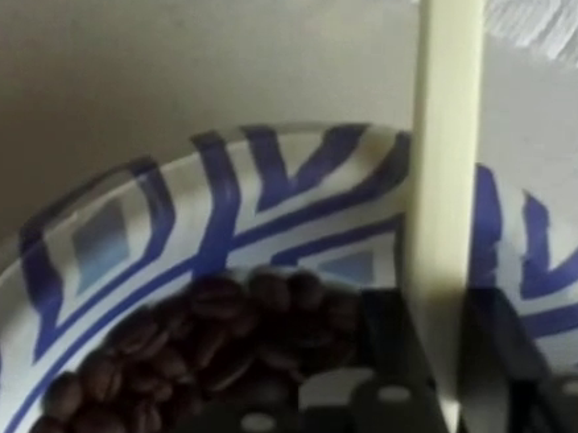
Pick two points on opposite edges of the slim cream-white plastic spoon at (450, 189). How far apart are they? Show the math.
True size ≈ 1.0 cm
Edge pixels: (410, 187), (474, 191)
Apparent size = √((474 − 410)² + (191 − 187)²) = 64 px
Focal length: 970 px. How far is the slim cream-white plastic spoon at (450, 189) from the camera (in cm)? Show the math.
Depth = focal length × true size / apparent size = 970 × 1.0 / 64 = 15.2 cm
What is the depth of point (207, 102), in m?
0.18
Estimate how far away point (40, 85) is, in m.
0.18
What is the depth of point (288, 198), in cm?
15.6
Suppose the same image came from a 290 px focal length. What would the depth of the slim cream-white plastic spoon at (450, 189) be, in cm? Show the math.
Depth = focal length × true size / apparent size = 290 × 1.0 / 64 = 4.5 cm
